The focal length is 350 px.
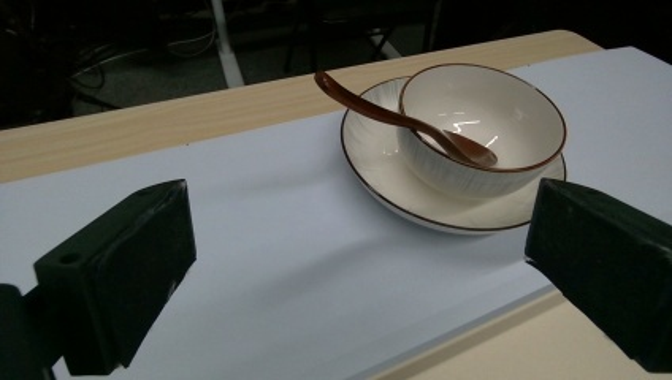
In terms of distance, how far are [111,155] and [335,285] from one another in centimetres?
25.2

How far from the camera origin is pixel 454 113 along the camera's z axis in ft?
0.93

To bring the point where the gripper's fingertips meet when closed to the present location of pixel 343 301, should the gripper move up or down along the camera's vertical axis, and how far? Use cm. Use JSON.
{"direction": "down", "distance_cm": 7.0}

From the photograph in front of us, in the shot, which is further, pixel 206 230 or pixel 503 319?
pixel 206 230

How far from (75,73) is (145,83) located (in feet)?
0.98

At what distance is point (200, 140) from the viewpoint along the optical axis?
34.3cm

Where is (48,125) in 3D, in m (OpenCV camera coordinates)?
(-0.293, -0.066, 0.348)

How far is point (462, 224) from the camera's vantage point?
0.25 metres

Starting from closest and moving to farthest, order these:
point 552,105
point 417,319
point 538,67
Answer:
point 417,319, point 552,105, point 538,67

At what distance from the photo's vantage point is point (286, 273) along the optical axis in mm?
231

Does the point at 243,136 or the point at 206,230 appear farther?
the point at 243,136

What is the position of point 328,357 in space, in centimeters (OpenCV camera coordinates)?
(-0.4, 9.7, 20.0)

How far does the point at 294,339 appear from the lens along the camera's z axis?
8.02 inches

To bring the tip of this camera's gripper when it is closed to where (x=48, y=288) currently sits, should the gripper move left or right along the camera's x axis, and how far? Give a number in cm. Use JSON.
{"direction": "left", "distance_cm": 5.7}

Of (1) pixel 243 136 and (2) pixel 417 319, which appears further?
(1) pixel 243 136

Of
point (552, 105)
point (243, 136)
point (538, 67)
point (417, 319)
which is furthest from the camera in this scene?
point (538, 67)

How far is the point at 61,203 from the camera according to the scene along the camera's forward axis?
10.06 inches

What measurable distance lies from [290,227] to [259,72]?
143.1 centimetres

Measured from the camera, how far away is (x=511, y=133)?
27.0 centimetres

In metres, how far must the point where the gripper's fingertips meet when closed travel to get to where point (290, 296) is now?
0.13

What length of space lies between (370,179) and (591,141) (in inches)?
9.31

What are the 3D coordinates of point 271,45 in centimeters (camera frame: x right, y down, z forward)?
(-31.5, -71.2, 168.2)

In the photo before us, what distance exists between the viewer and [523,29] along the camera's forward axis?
49.11 inches

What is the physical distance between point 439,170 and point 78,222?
0.26 meters

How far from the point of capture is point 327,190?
28.0 cm

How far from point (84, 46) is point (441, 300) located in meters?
1.94

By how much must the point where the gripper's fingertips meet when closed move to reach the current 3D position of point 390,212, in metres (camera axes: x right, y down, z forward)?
(0.033, 0.016, 0.157)
